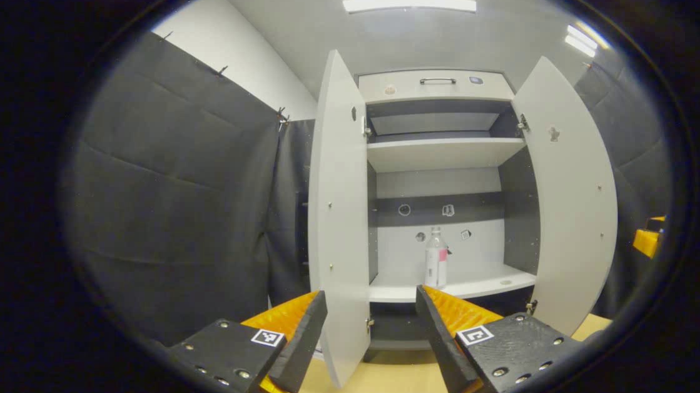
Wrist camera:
Q: What's the depth to pixel (x=516, y=219)?
A: approx. 0.531 m
Q: Is the distance from the camera to pixel (x=339, y=70) greater than the distance to pixel (x=381, y=120)? True or false?
A: false
Q: Pixel (x=216, y=115) or pixel (x=269, y=192), farther from camera?
A: pixel (x=269, y=192)
Q: From this vantage point, how far off is pixel (x=343, y=170)?
A: approx. 0.366 m
